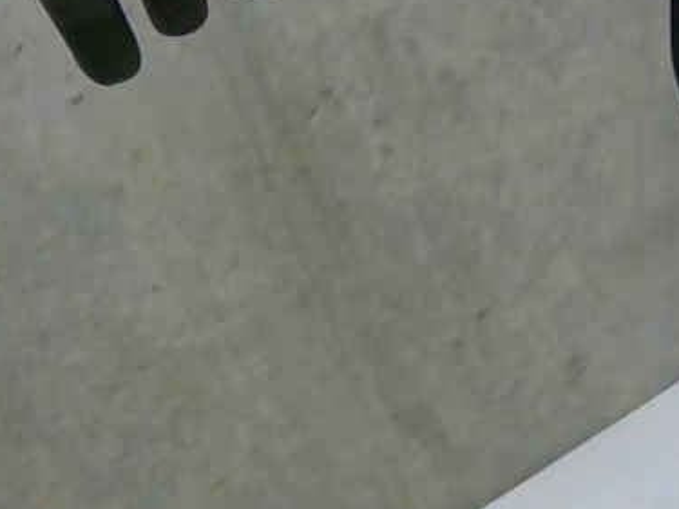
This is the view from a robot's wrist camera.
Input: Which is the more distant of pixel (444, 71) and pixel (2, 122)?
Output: pixel (444, 71)
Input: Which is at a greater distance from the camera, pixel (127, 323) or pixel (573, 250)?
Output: pixel (573, 250)
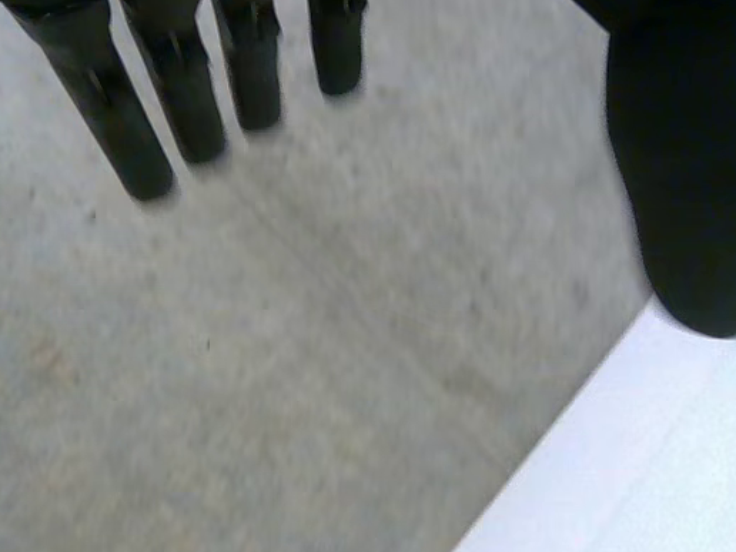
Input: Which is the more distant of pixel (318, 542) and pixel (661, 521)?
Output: pixel (318, 542)
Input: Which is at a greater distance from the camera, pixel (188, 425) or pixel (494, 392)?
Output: pixel (494, 392)
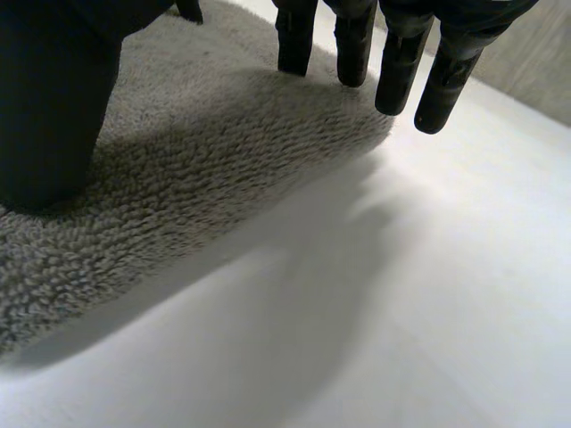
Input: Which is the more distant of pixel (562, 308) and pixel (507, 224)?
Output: pixel (507, 224)
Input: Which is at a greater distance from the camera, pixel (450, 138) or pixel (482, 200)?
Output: pixel (450, 138)
